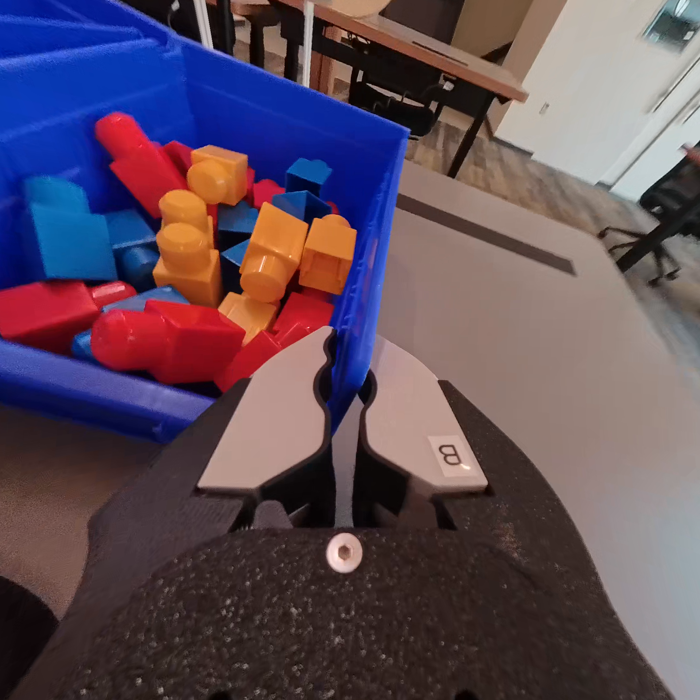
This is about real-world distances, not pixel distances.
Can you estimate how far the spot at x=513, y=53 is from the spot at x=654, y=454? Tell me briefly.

Estimated: 572.4 cm.

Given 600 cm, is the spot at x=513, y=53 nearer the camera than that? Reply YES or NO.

YES

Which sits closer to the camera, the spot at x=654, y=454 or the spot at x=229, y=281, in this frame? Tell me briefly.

The spot at x=229, y=281, by the look of it.

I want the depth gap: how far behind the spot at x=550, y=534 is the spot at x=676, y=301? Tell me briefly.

My estimate is 218.7 cm.

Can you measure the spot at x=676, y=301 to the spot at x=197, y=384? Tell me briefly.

I get 333.8 cm.

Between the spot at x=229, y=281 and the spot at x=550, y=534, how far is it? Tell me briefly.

Somewhere around 20.6 cm.

